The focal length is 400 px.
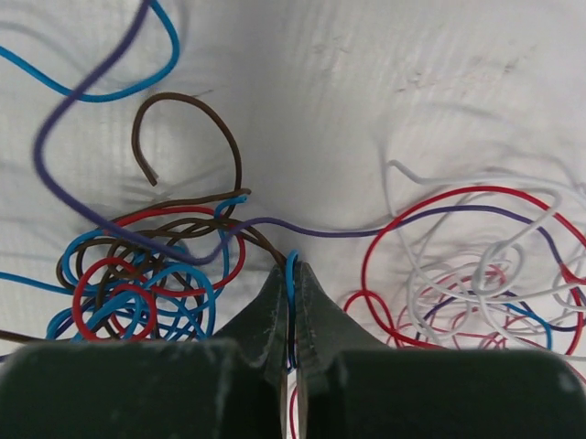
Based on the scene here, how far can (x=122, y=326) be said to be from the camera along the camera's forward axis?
13.6 cm

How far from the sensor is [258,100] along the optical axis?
11.3 cm

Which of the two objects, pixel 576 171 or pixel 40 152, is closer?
pixel 40 152

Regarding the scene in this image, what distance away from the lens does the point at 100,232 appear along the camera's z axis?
0.124 meters

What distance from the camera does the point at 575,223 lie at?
164 mm

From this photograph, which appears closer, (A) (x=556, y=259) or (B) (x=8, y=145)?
(B) (x=8, y=145)

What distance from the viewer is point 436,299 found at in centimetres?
17.1

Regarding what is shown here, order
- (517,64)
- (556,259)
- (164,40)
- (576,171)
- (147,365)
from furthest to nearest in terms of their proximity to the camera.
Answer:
(556,259)
(576,171)
(517,64)
(164,40)
(147,365)

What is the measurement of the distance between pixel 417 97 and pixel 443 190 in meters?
0.038

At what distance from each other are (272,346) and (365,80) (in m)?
0.081

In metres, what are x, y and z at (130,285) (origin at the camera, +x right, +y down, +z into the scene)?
(-0.052, 0.021, 0.125)

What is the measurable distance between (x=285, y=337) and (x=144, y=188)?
71 millimetres

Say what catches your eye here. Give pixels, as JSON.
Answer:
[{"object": "blue cable", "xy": [290, 274]}]

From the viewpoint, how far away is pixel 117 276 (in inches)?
4.94

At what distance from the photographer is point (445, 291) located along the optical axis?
165 millimetres

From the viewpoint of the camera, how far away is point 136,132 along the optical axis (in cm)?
11.2

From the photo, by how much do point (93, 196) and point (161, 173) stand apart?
0.023 m

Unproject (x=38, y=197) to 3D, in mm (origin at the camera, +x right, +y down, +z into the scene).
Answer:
(-77, -7, 118)
